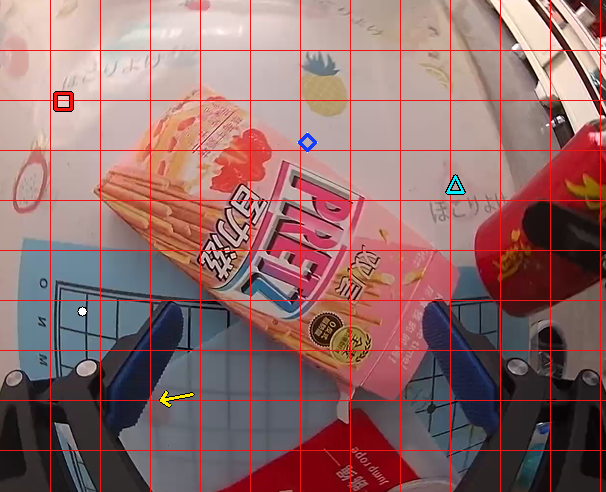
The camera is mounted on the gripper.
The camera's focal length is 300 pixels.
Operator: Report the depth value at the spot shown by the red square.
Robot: 13.0 cm
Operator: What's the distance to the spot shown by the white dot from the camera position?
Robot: 11.6 cm
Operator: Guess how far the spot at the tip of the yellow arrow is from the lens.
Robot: 11.7 cm
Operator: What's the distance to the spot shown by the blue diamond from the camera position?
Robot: 15.7 cm
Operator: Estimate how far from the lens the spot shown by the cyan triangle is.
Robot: 17.8 cm
